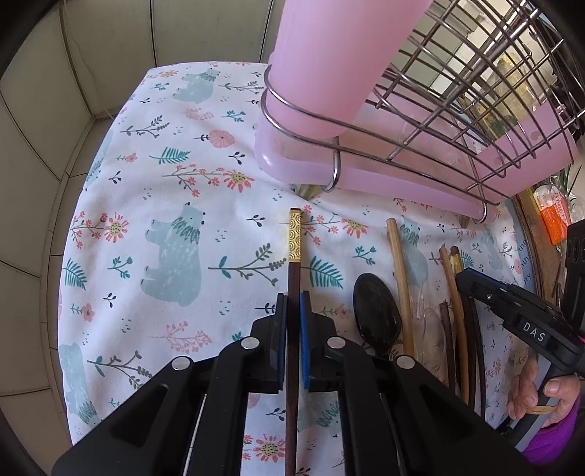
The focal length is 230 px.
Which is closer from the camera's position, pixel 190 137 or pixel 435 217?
pixel 190 137

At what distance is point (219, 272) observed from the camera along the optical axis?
0.123 meters

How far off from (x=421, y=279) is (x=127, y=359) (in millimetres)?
208

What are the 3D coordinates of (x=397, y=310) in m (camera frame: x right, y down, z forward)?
(0.070, 0.045, 0.133)

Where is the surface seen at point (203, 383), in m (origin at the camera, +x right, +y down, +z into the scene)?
(-0.033, 0.052, 0.066)

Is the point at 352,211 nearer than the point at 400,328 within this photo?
No

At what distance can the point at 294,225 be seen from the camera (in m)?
0.139

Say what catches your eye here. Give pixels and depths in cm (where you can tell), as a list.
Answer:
- floral cloth [165,205]: 12.7 cm
- pink drip tray [402,183]: 14.0 cm
- black spoon [377,311]: 12.8 cm
- wire rack [457,92]

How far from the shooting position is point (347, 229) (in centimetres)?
14.9

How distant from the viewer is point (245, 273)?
0.127 m

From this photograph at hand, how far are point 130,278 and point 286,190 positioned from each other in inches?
4.53

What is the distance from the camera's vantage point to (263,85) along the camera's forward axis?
0.180 m

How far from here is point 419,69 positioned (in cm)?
62.9

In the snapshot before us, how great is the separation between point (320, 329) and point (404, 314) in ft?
0.239

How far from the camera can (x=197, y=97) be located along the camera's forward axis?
0.156m

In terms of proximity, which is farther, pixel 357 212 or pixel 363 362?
pixel 357 212

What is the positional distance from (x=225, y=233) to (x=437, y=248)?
0.171m

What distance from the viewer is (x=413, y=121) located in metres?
0.096
